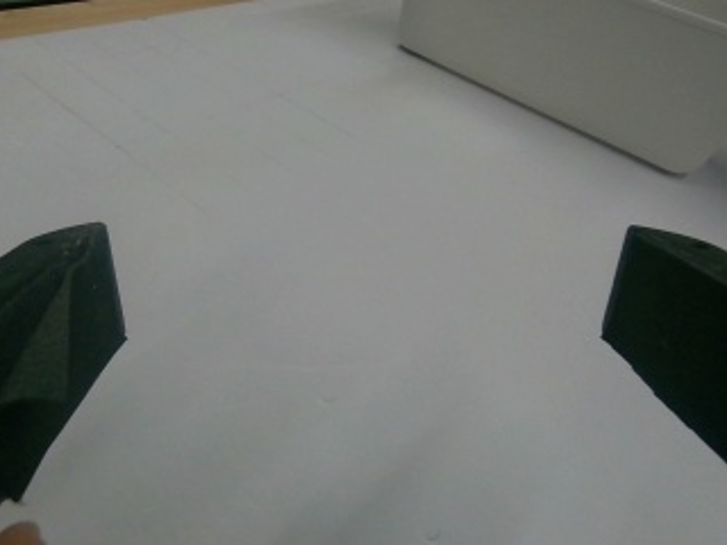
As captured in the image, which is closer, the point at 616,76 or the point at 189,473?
the point at 189,473

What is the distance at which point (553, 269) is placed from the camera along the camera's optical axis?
299 mm

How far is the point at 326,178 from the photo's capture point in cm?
31.5

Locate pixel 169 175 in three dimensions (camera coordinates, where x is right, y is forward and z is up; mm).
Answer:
(-115, 284, 57)

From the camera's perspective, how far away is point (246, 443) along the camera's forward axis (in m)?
0.188

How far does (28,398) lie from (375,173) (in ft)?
0.936

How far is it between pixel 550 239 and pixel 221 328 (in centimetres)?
21.2

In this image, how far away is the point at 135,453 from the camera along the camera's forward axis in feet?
0.579

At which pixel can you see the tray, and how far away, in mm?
[607, 69], 397 mm

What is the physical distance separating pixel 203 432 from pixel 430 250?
0.160m

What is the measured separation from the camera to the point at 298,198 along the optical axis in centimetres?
29.6

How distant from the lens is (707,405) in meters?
0.076

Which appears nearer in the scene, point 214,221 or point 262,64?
point 214,221

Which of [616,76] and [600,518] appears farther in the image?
[616,76]

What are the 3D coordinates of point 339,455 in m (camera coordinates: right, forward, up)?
(-0.010, 0.194, -0.072)

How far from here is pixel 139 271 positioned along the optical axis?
0.232m

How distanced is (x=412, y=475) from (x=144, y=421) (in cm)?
10.7

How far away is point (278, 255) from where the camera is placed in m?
0.261
